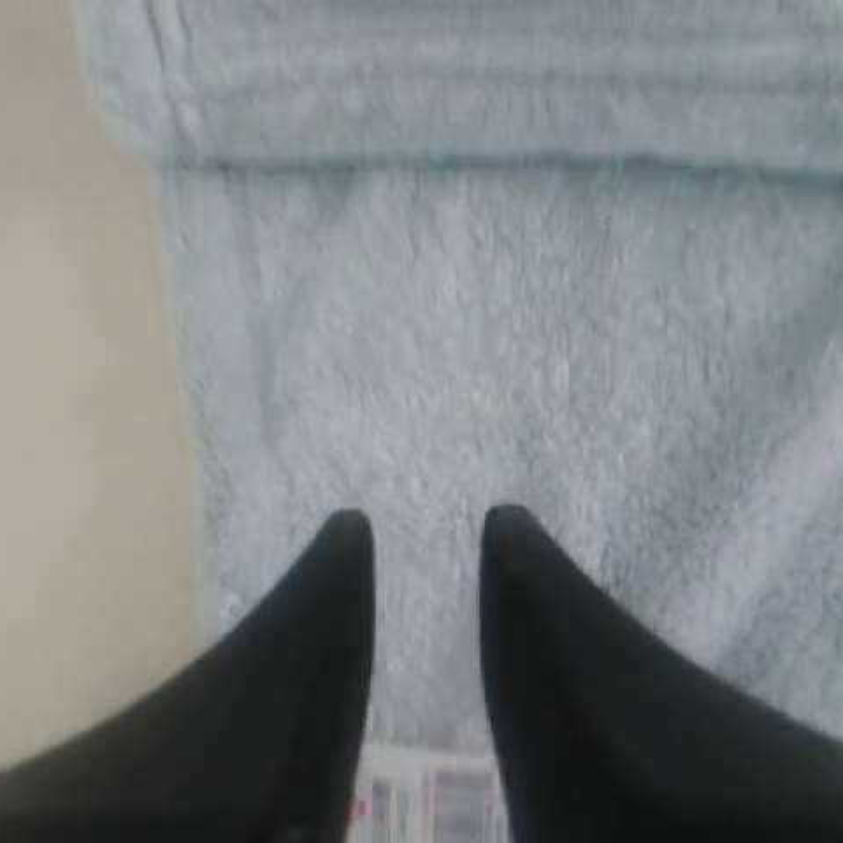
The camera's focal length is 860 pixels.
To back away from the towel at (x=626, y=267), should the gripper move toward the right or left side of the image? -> left
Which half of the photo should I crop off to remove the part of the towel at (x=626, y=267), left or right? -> right
